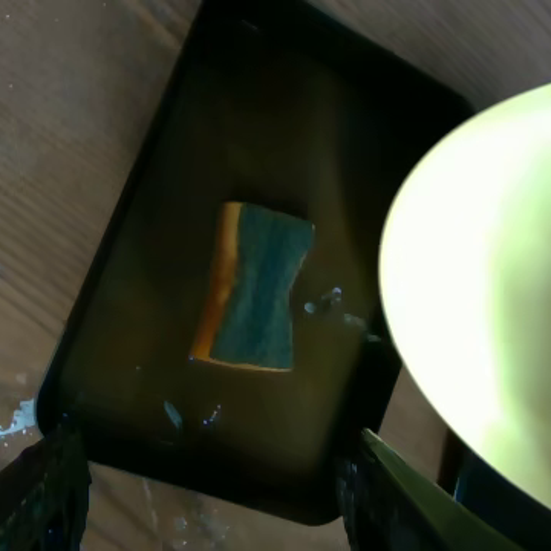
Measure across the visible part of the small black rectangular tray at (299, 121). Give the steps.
Actual span ≈ 28.0 cm
Edges: (176, 483), (364, 39)
Span in the image = √((364 − 176)² + (483 − 39)²) = 482 px
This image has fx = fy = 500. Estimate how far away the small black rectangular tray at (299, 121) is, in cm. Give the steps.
Distance = focal length × actual span ÷ span in the image = 500 × 28.0 ÷ 482 = 29.0 cm
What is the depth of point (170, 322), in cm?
29.3
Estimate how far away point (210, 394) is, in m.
0.30
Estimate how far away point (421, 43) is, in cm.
34.0
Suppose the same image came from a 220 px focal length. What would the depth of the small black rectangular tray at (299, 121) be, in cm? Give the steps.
Distance = focal length × actual span ÷ span in the image = 220 × 28.0 ÷ 482 = 12.8 cm
